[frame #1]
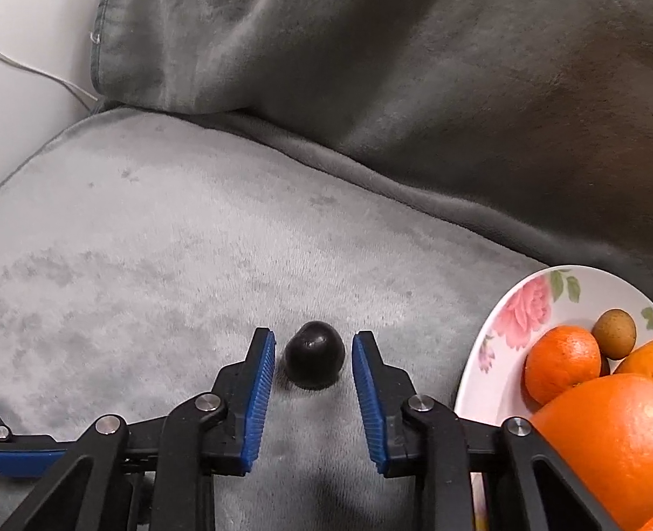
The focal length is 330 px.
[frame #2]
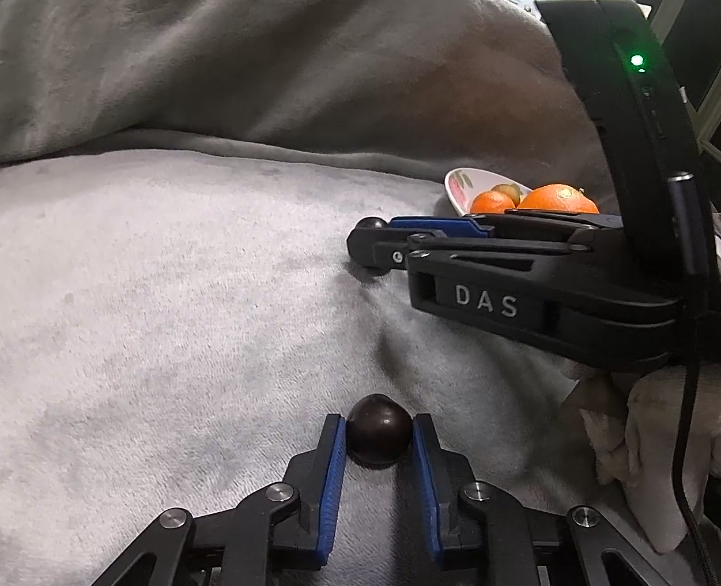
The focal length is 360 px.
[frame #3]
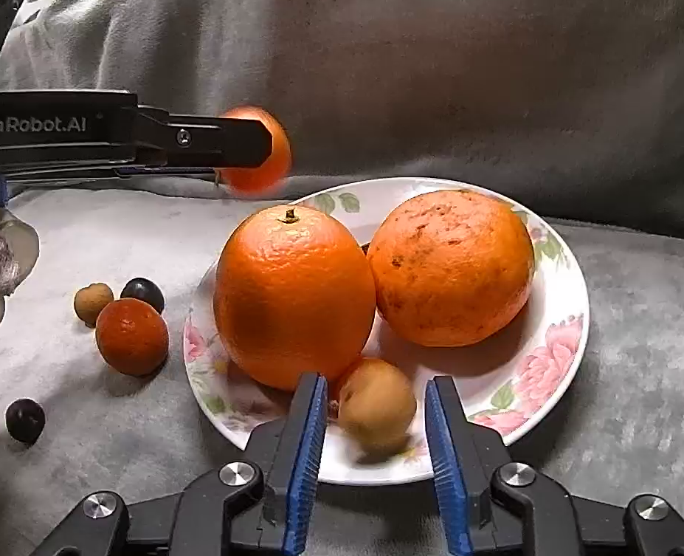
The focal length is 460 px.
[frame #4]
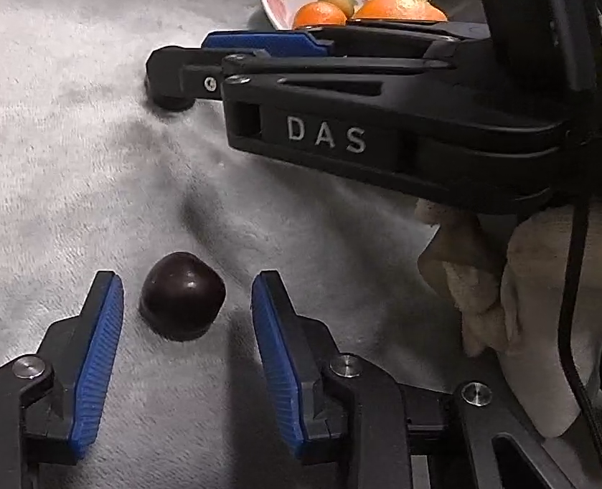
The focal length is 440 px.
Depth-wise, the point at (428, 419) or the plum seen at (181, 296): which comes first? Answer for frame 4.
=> From the camera's viewpoint, the closer of the point at (428, 419) and the plum seen at (181, 296) is the point at (428, 419).
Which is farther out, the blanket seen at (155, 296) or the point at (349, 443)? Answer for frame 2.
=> Of the blanket seen at (155, 296) and the point at (349, 443), the more remote from the camera is the blanket seen at (155, 296).
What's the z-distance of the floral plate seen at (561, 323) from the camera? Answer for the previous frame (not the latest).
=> The camera sees the floral plate seen at (561, 323) at a depth of 167 millimeters.
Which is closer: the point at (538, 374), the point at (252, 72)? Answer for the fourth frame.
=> Between the point at (538, 374) and the point at (252, 72), the one that comes first in depth is the point at (252, 72).
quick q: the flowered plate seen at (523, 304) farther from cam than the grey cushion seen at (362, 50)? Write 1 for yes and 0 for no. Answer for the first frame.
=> 0
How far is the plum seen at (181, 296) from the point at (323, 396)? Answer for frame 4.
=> Straight-line distance, the plum seen at (181, 296) to the point at (323, 396): 56 millimeters.
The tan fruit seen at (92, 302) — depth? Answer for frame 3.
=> The tan fruit seen at (92, 302) has a depth from the camera of 251 millimeters.
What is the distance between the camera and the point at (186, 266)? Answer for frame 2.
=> The point at (186, 266) sits 156 millimeters from the camera.
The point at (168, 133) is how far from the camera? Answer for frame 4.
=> The distance between the lens and the point at (168, 133) is 170 millimeters.
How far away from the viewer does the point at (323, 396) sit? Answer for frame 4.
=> The point at (323, 396) appears at a camera distance of 81 millimeters.
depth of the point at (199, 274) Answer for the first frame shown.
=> Looking through the camera, the point at (199, 274) is about 169 millimeters away.
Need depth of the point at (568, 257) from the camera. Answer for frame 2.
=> The point at (568, 257) appears at a camera distance of 80 millimeters.
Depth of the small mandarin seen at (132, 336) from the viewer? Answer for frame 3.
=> The small mandarin seen at (132, 336) sits 205 millimeters from the camera.
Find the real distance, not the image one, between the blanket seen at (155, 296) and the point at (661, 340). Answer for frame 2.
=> In the real scene, the blanket seen at (155, 296) and the point at (661, 340) are separated by 178 millimeters, point to point.
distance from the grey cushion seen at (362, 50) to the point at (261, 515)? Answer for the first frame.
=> The point at (261, 515) lies at a distance from the grey cushion seen at (362, 50) of about 235 millimeters.
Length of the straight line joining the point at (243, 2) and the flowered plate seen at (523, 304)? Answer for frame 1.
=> The actual distance between the point at (243, 2) and the flowered plate seen at (523, 304) is close to 238 millimeters.
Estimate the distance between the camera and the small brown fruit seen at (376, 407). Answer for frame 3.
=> Relative to the camera, the small brown fruit seen at (376, 407) sits at a depth of 140 millimeters.
